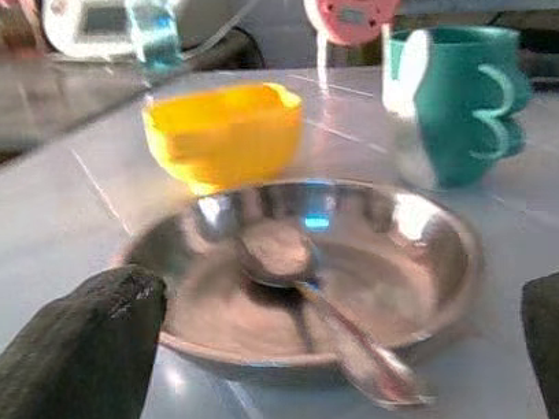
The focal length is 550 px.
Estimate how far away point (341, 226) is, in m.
0.300
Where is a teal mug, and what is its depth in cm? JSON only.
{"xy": [454, 81], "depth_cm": 32.2}
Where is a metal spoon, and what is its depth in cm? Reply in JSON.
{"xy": [277, 256], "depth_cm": 28.0}
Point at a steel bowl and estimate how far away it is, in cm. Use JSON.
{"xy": [399, 259], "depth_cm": 27.3}
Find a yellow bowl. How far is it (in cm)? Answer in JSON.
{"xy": [222, 138], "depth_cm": 33.4}
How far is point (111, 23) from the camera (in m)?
0.919
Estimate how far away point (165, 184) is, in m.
0.417
